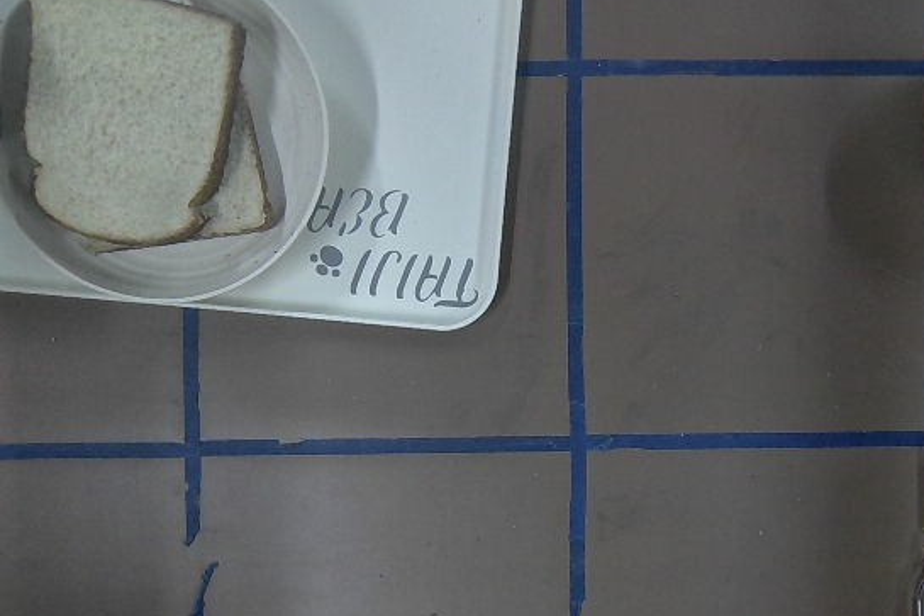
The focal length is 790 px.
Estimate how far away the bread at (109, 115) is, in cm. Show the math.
Actual size ≈ 12.1 cm
Edge pixels: (26, 114), (232, 117)
Size in the image = √((232 - 26)² + (117 - 114)²) = 206 px
Depth = focal length × actual size / size in the image = 790 × 12.1 / 206 = 46.4 cm
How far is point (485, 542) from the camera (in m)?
0.502
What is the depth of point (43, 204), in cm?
46.0
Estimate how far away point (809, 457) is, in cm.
50.4
